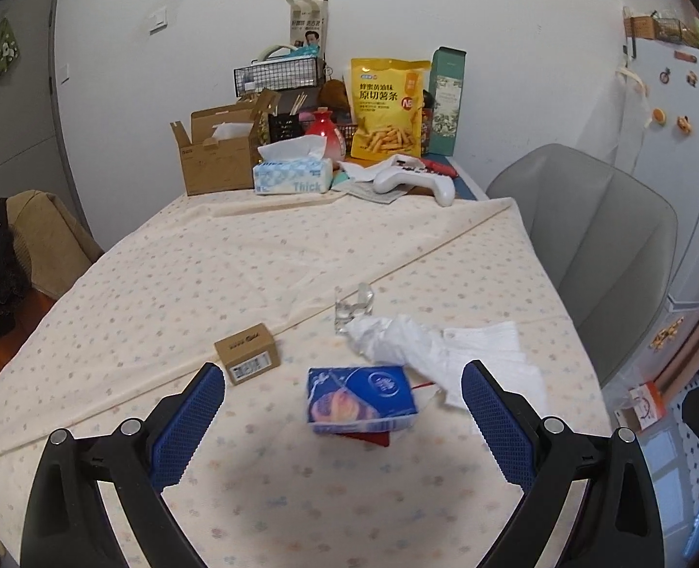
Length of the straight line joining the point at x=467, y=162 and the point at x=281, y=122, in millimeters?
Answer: It comes to 626 millimeters.
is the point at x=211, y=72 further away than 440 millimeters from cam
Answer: Yes.
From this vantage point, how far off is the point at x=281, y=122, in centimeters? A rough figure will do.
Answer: It's roughly 75 centimeters from the lens.
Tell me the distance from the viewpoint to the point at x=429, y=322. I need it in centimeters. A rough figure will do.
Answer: Estimated at 29 centimeters.
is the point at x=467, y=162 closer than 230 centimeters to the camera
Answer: Yes.
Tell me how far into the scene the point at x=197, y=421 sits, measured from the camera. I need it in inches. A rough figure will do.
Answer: 3 inches or so.
